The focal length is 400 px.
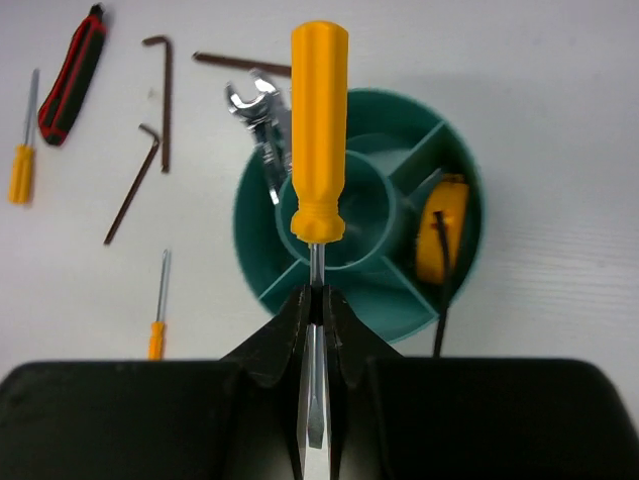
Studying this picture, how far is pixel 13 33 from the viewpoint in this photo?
0.484 metres

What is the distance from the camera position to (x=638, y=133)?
259 mm

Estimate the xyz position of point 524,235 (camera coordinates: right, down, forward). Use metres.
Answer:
(0.143, -0.003, 0.277)

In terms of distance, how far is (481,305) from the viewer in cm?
28.2

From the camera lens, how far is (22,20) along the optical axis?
0.480 metres

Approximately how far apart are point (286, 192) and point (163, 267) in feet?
0.709

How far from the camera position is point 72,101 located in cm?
42.5

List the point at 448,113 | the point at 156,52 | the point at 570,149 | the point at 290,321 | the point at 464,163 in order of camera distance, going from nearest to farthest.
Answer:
1. the point at 290,321
2. the point at 464,163
3. the point at 570,149
4. the point at 448,113
5. the point at 156,52

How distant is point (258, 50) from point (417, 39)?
0.469 ft

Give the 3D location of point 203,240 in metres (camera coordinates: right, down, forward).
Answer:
(-0.107, 0.000, 0.366)

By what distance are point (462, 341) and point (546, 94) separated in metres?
0.184

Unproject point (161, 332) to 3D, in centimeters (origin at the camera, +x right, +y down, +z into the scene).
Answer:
(-14.8, 8.7, 36.9)

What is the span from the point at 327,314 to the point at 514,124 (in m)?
0.246

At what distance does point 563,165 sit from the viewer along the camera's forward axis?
0.272 metres

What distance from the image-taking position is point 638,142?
25.8 cm

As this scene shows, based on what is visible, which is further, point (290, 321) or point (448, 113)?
point (448, 113)

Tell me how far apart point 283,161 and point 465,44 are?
0.579ft

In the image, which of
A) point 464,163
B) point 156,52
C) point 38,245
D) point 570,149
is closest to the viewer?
point 464,163

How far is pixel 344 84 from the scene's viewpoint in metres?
0.114

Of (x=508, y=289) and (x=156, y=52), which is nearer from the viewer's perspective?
(x=508, y=289)

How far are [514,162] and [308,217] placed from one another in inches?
8.63

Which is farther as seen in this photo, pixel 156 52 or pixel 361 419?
pixel 156 52

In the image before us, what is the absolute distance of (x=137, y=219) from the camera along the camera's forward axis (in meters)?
0.394
